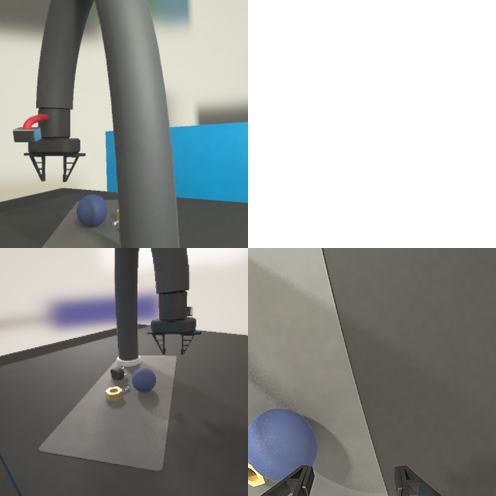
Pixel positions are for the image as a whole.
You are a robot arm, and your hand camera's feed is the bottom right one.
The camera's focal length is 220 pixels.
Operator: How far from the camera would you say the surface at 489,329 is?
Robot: roughly 0.186 m
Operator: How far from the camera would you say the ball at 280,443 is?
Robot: roughly 0.149 m
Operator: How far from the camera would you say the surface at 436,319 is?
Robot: roughly 0.182 m
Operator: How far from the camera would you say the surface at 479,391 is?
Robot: roughly 0.208 m
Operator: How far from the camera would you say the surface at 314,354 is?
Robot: roughly 0.186 m
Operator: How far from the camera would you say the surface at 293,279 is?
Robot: roughly 0.163 m
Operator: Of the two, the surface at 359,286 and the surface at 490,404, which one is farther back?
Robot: the surface at 490,404
